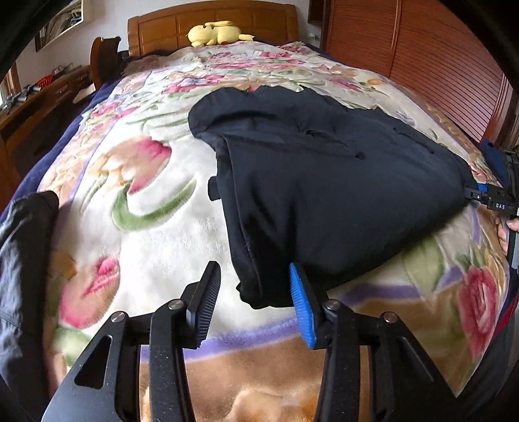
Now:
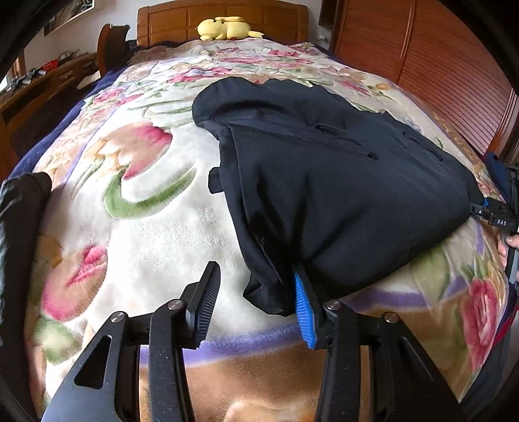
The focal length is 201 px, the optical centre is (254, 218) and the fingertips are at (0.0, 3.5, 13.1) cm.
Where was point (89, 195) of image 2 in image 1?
[97, 211]
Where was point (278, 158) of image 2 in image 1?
[270, 166]
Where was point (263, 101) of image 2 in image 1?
[255, 110]
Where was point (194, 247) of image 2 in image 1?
[198, 253]
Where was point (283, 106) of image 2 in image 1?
[275, 113]
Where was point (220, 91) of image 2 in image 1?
[213, 103]
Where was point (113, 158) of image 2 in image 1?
[116, 173]
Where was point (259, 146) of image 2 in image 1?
[252, 156]
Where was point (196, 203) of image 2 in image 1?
[198, 213]
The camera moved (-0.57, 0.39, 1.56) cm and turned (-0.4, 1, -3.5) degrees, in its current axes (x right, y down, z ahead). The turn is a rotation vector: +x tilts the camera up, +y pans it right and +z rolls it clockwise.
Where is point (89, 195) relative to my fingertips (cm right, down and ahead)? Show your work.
Match in image 1: (97, 211)
Lens distortion: too large to triangulate
Estimated depth: about 17.2 cm
Right of the camera: about -19.0 cm
Down from the camera: about -2.7 cm
From the fingertips = (right, down, depth) - fingertips = (-19.0, -2.7, 17.2) - (0.0, 3.5, 13.1) = (-19.0, -6.2, 4.1) cm
Between the fingers? no
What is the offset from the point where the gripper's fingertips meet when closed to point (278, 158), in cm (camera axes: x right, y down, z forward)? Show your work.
Match in image 1: (270, 166)
Lens distortion: too large to triangulate
Estimated depth: about 13.8 cm
Right of the camera: about 1.7 cm
Down from the camera: about -4.3 cm
From the fingertips = (right, down, depth) - fingertips = (1.7, -4.3, 13.8) - (0.0, 3.5, 13.1) = (1.7, -7.8, 0.7) cm
Between the fingers? no
